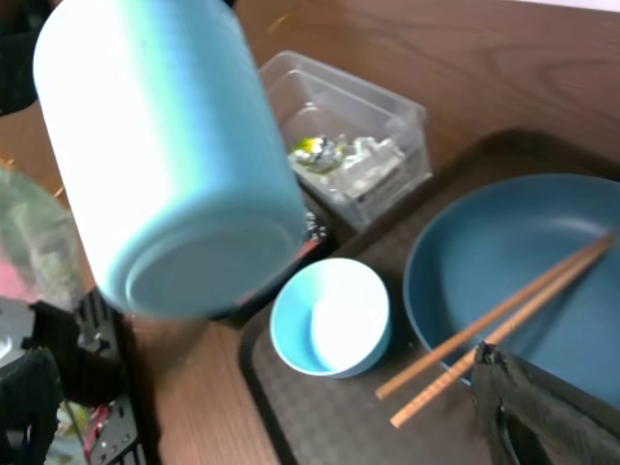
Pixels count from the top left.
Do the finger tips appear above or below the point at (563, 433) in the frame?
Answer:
above
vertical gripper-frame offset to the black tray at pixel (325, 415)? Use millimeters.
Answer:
down by 252 mm
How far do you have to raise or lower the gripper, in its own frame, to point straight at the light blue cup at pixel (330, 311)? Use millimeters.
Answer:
down by 197 mm
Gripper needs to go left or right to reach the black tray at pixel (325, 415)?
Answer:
right
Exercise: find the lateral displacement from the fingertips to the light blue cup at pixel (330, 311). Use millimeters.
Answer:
right by 78 mm
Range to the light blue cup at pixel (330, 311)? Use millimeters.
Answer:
about 453 mm
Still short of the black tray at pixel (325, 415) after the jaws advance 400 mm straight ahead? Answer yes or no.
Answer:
no
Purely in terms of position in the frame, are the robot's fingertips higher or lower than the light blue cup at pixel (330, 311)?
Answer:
lower
